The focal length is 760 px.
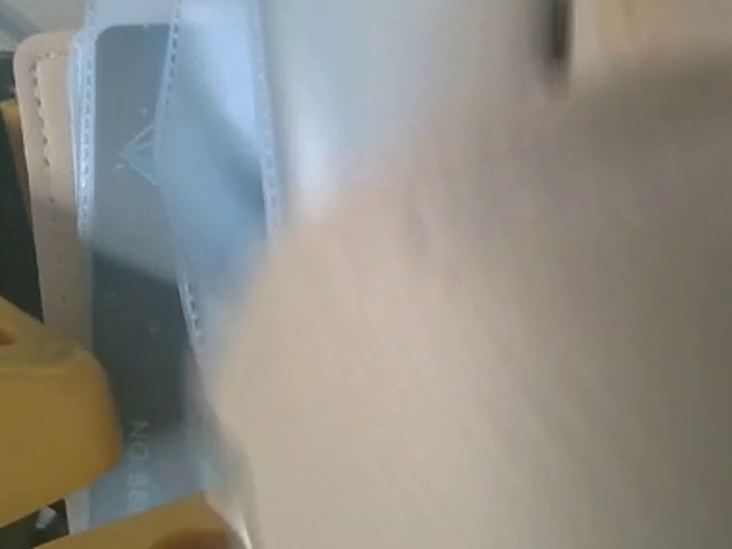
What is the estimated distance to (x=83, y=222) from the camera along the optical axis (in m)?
0.104

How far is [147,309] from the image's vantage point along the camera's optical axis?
10.5 centimetres

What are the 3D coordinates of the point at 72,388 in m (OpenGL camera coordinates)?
(-0.032, -0.012, -0.090)

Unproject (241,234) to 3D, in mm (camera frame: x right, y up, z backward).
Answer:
(-15, 5, -93)

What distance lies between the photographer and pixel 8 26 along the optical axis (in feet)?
2.005

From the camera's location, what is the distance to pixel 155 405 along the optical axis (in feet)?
0.360

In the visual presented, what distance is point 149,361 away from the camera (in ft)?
0.353

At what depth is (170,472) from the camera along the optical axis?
111mm

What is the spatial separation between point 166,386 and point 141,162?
0.030 m

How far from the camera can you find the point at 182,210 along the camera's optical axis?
9.7 cm

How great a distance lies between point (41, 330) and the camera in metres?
0.095

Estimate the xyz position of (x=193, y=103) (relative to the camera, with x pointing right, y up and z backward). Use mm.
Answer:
(-21, 21, -95)

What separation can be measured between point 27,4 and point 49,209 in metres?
0.585

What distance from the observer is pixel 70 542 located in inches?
2.92
